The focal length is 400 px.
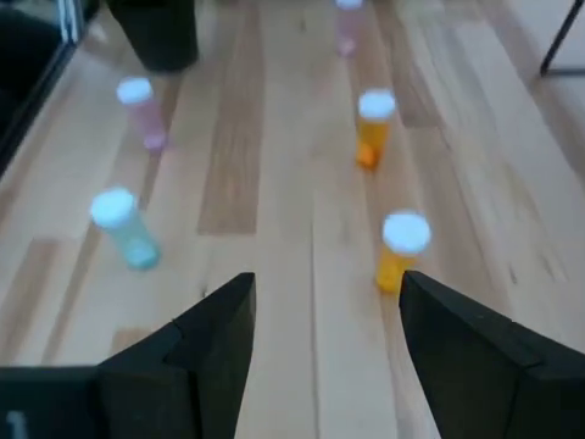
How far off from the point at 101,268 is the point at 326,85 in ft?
0.897

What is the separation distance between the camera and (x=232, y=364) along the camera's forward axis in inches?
3.10

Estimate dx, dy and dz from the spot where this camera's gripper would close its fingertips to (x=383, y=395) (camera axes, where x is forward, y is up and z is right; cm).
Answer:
(12.2, -8.4, 4.2)

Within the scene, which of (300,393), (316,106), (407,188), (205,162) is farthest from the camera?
(316,106)

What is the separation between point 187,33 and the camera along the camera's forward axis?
1.343 feet

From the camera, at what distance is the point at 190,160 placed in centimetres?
35.3

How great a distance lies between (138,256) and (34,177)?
0.153 m

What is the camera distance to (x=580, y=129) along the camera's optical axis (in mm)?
354

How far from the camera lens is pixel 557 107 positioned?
0.372 m

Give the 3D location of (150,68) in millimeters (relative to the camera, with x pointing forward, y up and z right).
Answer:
(431, 164, -155)

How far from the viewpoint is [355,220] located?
306 millimetres

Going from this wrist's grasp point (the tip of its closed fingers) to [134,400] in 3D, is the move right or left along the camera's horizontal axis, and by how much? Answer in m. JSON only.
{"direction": "left", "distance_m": 0.028}

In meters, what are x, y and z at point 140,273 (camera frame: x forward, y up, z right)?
(0.287, -0.039, -0.110)

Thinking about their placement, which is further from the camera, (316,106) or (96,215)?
(316,106)

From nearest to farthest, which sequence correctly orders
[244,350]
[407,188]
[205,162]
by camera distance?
[244,350]
[407,188]
[205,162]

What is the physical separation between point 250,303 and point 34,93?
17.74 inches

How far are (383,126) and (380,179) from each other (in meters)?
0.049

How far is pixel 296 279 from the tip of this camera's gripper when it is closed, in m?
0.170

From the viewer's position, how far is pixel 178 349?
0.209 ft

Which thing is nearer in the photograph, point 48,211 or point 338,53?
point 48,211

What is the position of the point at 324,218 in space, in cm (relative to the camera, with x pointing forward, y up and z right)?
(30.8, 0.0, 2.5)

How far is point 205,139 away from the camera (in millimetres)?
368

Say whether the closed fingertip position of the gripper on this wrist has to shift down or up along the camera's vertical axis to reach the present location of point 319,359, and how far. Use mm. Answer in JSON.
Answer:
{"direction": "down", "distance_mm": 68}

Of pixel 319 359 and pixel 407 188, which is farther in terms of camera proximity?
pixel 407 188

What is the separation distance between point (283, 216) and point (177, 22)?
0.233 meters

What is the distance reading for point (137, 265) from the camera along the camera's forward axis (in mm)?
284

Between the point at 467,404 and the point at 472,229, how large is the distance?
248 millimetres
